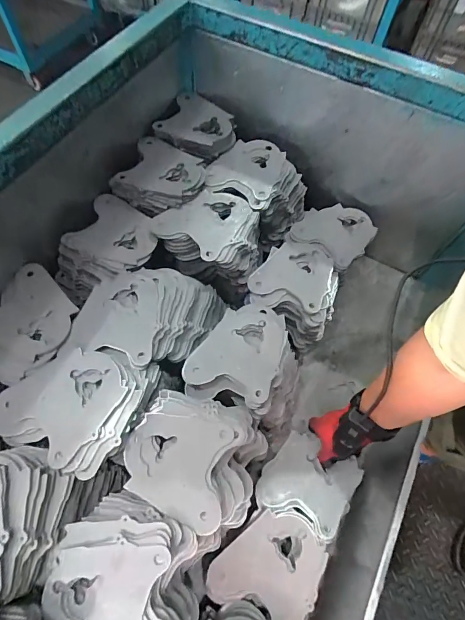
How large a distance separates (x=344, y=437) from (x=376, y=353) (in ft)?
1.27

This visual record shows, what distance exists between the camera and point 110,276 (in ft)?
2.10

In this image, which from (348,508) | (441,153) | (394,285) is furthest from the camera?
(394,285)

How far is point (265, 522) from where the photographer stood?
544 millimetres

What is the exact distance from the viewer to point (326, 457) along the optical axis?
582 millimetres

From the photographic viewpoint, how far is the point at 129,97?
27.93 inches

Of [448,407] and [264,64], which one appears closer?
[448,407]

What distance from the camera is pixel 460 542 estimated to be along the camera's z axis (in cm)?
91.6

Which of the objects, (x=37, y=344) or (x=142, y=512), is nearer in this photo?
(x=142, y=512)

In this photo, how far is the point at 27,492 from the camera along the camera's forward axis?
0.43 metres

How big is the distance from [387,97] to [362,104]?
4.2 cm

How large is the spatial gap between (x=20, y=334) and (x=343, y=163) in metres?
0.68

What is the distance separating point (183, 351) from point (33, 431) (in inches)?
8.95

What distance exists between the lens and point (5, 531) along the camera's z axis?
402mm

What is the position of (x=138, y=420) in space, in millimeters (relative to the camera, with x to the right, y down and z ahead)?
(-129, 153, 507)

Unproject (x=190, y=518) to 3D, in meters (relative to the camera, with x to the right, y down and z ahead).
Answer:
(-0.053, 0.261, 0.459)

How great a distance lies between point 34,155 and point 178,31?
1.910 ft

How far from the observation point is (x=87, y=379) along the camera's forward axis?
51.6cm

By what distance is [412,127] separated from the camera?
0.64m

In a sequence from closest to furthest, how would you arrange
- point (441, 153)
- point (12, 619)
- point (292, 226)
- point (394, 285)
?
1. point (12, 619)
2. point (441, 153)
3. point (292, 226)
4. point (394, 285)

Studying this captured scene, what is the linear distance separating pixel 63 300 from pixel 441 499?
1.04 m

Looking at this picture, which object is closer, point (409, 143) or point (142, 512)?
point (142, 512)

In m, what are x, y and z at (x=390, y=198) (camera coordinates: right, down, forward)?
(0.316, -0.223, 0.734)
